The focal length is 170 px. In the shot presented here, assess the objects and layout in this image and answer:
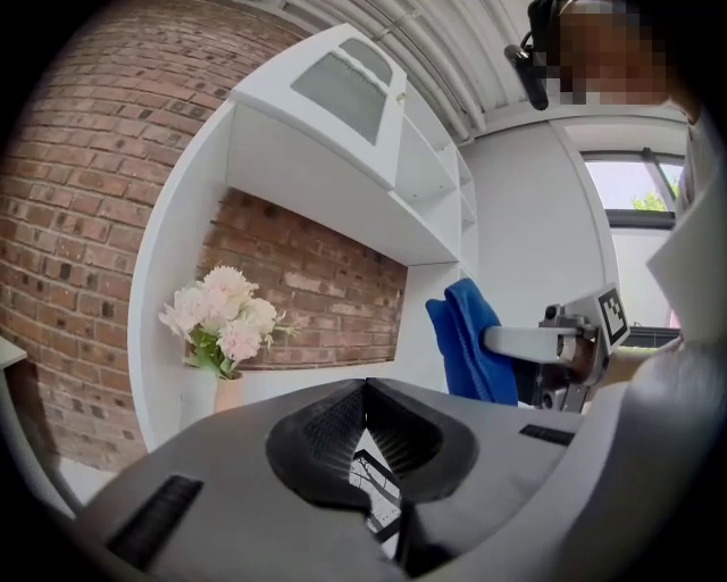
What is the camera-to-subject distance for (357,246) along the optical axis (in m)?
0.651

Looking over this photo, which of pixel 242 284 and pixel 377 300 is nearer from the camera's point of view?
pixel 242 284

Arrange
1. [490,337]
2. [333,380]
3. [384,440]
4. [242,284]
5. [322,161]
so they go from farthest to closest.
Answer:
1. [333,380]
2. [322,161]
3. [242,284]
4. [490,337]
5. [384,440]

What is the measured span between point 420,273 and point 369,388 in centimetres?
63.7

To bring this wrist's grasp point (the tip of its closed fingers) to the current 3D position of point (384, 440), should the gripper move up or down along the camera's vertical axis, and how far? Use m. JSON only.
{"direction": "down", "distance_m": 0.035}

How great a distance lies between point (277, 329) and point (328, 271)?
0.813 feet

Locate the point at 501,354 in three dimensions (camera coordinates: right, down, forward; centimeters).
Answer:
(13.0, 5.9, 13.0)

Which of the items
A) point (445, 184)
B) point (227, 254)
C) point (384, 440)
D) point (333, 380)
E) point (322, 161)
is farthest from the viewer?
point (445, 184)

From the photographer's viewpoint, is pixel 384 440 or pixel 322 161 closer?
pixel 384 440

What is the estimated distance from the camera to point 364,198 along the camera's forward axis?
333 mm

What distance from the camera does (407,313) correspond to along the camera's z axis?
69.0 centimetres

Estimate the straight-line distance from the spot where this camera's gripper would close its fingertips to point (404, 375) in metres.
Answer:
0.615

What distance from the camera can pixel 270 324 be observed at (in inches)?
7.68

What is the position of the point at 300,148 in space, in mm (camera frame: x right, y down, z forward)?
(-98, -227, 217)

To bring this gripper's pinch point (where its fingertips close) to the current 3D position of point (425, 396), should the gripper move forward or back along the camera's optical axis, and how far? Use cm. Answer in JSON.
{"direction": "back", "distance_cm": 3.3}

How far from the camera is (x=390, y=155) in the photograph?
284mm

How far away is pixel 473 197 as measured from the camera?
2.652ft

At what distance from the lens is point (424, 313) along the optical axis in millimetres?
633

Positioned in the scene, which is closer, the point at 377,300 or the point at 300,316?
the point at 300,316

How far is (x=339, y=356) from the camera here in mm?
603

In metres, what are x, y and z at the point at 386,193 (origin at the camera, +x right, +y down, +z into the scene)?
(0.047, -0.191, 0.308)

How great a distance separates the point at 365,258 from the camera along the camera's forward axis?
679 mm

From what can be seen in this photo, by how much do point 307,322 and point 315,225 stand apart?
31.5 centimetres

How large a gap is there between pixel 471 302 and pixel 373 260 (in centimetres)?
57.9

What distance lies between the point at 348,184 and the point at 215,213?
0.354m

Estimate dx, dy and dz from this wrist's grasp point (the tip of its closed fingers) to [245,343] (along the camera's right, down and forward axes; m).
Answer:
(-0.122, -0.002, 0.036)

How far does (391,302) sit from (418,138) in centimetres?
65.3
